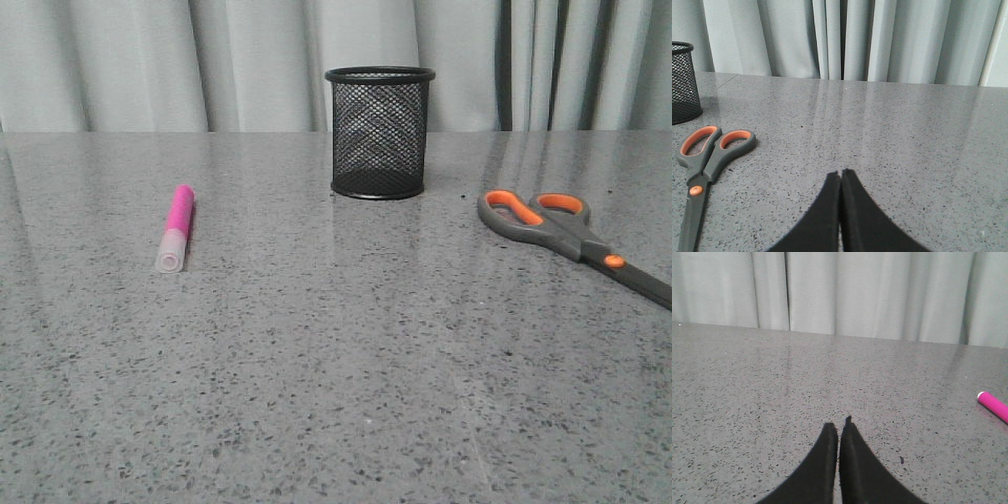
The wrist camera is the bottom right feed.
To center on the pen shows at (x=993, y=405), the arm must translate right.
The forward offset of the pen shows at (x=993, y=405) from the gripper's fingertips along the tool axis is 0.184 m.
